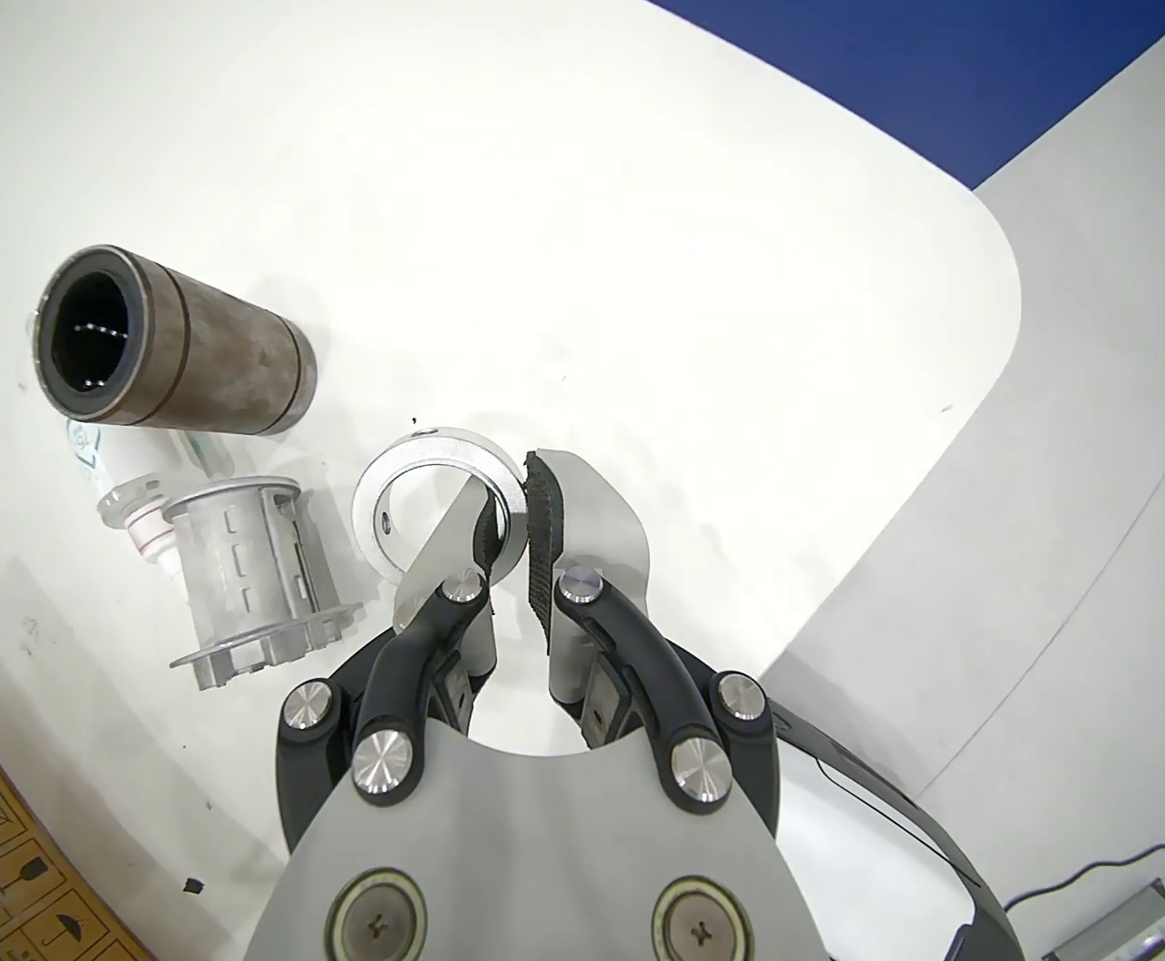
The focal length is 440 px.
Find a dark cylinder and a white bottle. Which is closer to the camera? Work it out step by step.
Dark cylinder: at (182, 354), depth ≈ 12.4 cm
White bottle: at (123, 490), depth ≈ 15.5 cm
Compare the depths: 12.4 < 15.5
Closer: dark cylinder
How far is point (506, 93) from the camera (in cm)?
16.4
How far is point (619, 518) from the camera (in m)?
0.101
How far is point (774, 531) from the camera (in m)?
0.151
